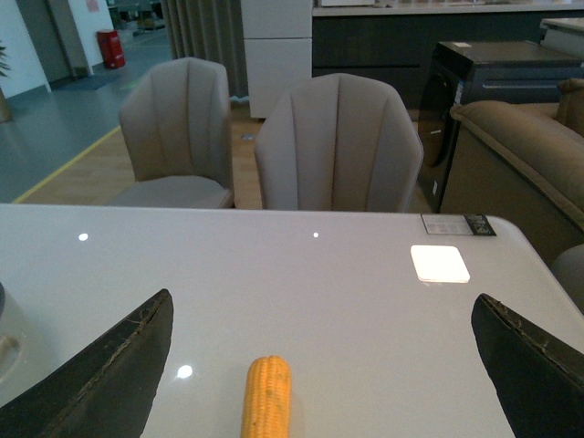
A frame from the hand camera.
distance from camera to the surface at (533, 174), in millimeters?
1120 mm
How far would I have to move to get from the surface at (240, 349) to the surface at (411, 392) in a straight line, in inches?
8.9 in
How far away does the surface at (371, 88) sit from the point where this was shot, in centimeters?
104.2 cm
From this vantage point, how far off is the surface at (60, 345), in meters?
0.505 m
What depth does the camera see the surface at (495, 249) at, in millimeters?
689 mm
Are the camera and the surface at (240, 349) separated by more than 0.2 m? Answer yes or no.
yes
